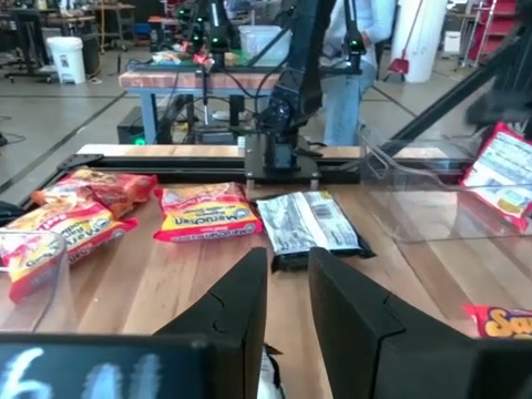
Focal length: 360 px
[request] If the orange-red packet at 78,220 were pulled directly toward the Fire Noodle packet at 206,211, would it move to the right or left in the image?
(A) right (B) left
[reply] A
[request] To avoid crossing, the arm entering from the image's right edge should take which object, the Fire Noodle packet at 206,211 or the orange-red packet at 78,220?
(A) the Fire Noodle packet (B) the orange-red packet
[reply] A
